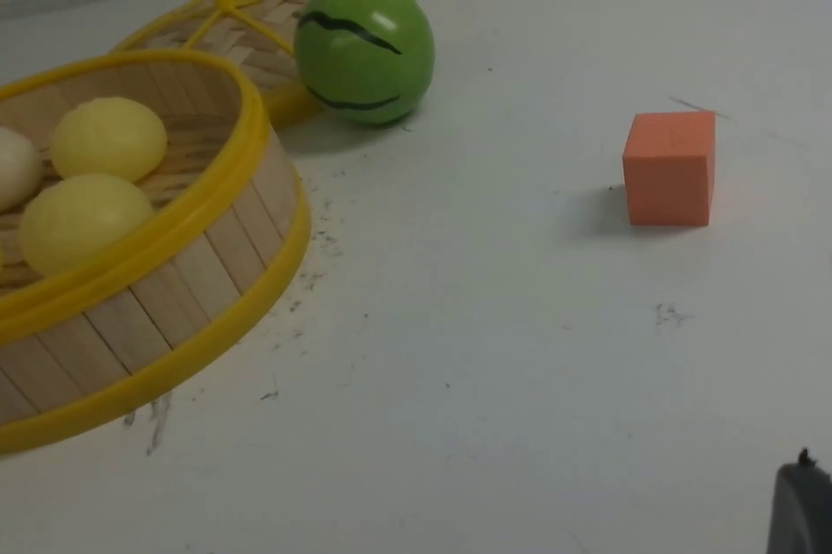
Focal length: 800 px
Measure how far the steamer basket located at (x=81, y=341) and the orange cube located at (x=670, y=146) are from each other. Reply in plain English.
They're about 9.4 in apart.
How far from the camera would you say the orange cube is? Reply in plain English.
Roughly 12.6 in.
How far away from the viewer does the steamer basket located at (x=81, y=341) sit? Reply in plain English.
I'd estimate 11.9 in.
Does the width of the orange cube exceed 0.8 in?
yes
